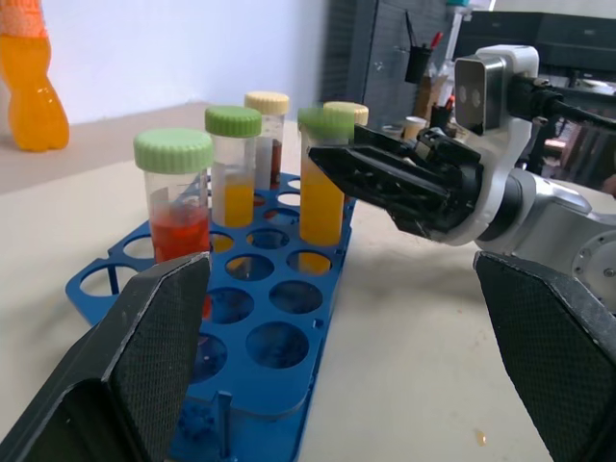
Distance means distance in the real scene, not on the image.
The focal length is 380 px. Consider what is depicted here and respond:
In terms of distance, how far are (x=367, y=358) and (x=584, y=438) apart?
162 mm

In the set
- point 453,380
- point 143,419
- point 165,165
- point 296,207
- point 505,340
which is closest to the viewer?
point 143,419

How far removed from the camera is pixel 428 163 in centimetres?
23.3

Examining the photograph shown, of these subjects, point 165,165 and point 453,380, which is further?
point 453,380

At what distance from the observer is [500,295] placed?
0.089 m

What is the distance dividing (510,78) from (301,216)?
14.0cm

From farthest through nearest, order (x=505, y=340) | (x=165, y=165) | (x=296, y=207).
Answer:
(x=296, y=207) > (x=165, y=165) > (x=505, y=340)

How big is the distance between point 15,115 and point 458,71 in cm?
49.8

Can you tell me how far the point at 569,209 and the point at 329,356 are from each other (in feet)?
0.571

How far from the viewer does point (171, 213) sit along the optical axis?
17.5 cm

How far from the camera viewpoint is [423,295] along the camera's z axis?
0.280m

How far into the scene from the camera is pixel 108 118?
0.631m

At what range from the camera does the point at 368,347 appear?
0.748 feet

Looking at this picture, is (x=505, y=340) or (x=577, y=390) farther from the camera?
(x=505, y=340)

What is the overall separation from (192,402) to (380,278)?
0.185m

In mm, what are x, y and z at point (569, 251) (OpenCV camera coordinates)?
(168, 13, 241)

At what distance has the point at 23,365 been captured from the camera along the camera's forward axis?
19.0 cm

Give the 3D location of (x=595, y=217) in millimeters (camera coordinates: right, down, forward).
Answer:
(180, -9, 235)

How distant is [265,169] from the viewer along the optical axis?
1.005 feet

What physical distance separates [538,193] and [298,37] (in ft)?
3.228

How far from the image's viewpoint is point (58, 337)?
0.209 meters

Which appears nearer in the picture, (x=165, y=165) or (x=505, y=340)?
(x=505, y=340)

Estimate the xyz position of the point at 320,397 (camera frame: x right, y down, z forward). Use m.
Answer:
(0.006, 0.085, 0.194)
